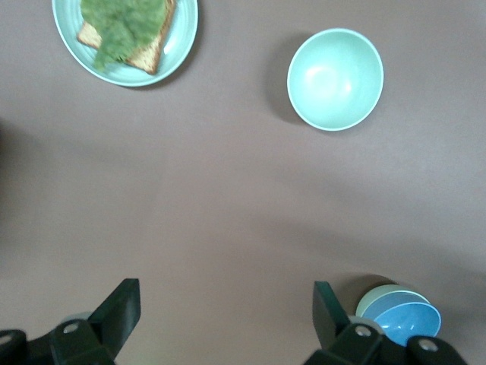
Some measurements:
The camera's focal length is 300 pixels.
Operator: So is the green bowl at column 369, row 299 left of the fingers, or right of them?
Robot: right
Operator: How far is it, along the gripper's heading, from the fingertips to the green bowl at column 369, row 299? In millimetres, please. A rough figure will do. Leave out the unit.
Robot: 327
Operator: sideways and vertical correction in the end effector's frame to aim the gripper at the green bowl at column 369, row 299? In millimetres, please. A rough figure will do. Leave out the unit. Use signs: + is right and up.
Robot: [224, -162]
